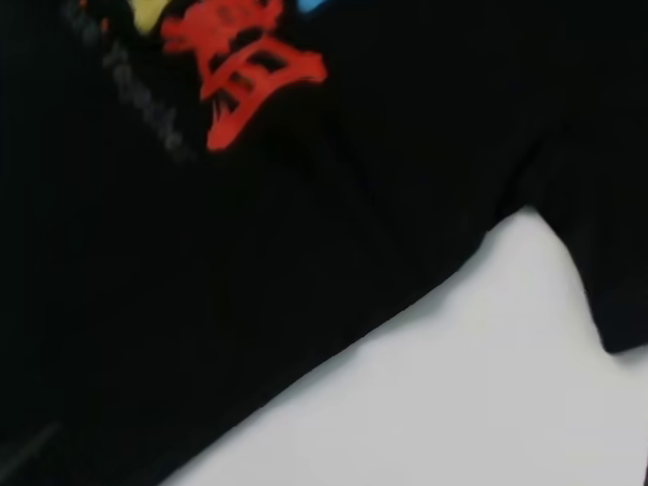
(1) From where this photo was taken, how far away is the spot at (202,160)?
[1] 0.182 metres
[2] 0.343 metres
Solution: 2
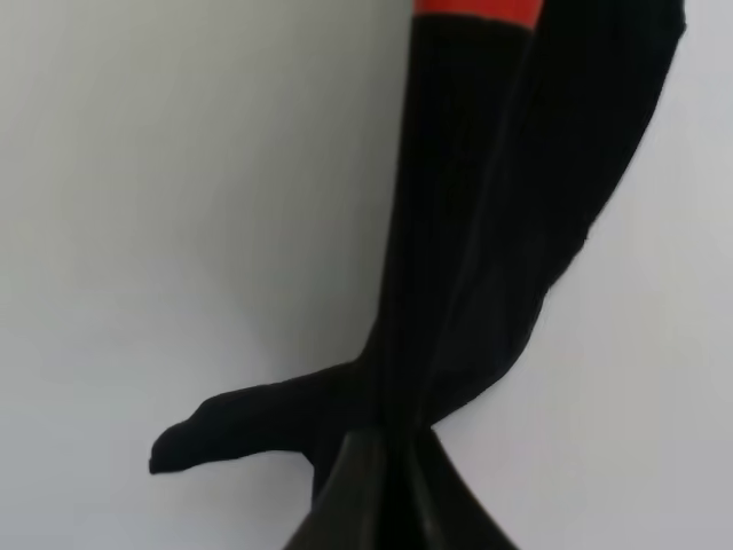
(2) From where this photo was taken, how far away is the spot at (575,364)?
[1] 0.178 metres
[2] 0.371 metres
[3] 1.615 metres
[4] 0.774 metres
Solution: 2
